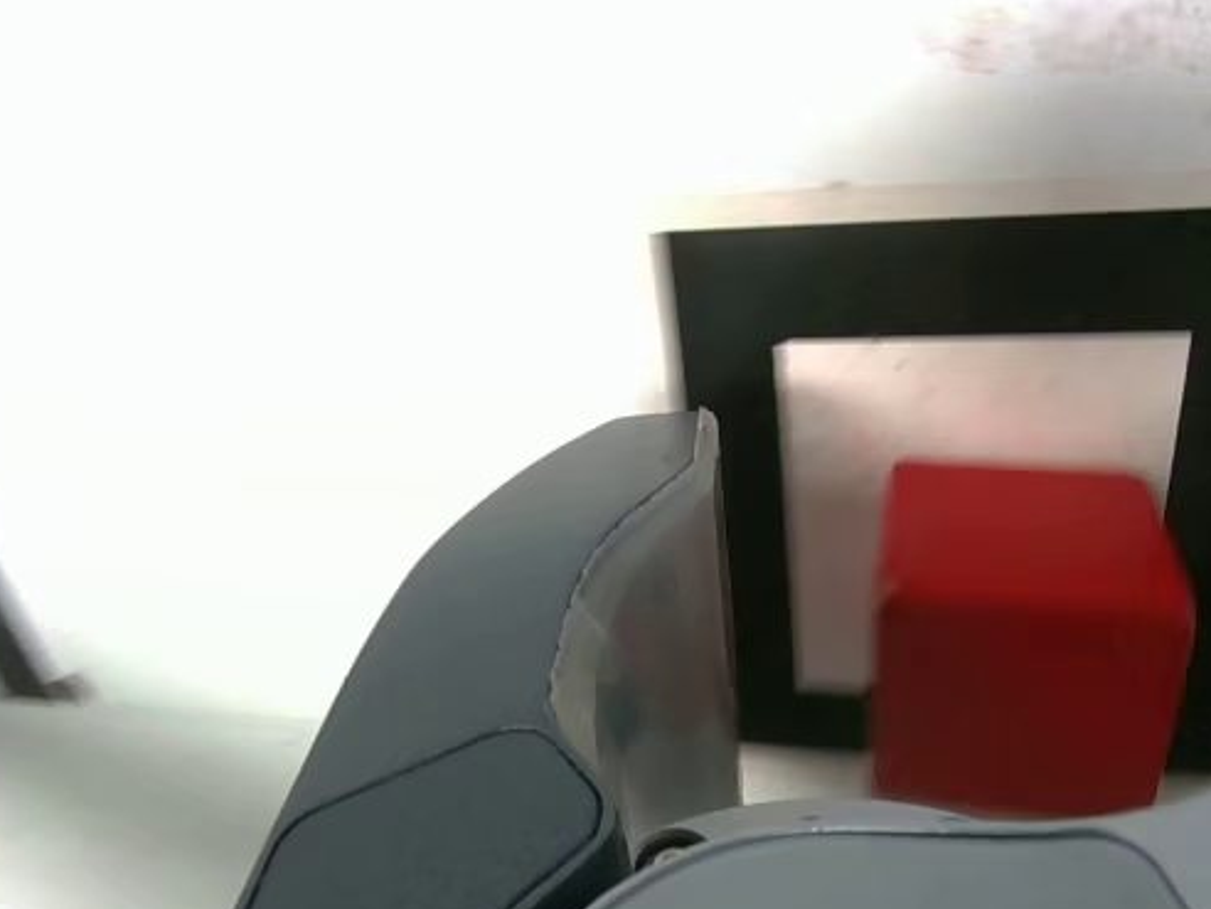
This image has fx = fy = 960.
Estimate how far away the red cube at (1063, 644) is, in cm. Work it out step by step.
Real size ≈ 4.0 cm
Edge pixels: (878, 634), (1190, 651)
Size in the image = √((1190 - 878)² + (651 - 634)²) = 312 px
Distance = focal length × real size / size in the image = 960 × 4.0 / 312 = 12.3 cm
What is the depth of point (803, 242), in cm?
14.6
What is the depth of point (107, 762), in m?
0.249
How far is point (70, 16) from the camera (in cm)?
15.2
